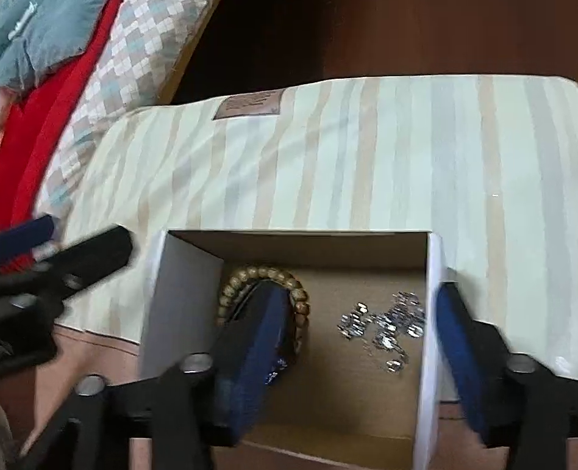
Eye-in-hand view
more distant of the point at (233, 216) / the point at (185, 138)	the point at (185, 138)
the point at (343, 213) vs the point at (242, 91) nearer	the point at (343, 213)
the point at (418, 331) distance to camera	22 centimeters
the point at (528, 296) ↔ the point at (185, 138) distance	35 centimeters
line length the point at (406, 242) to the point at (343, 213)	9 centimeters
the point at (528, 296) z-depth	20 centimeters
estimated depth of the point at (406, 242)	19 centimeters
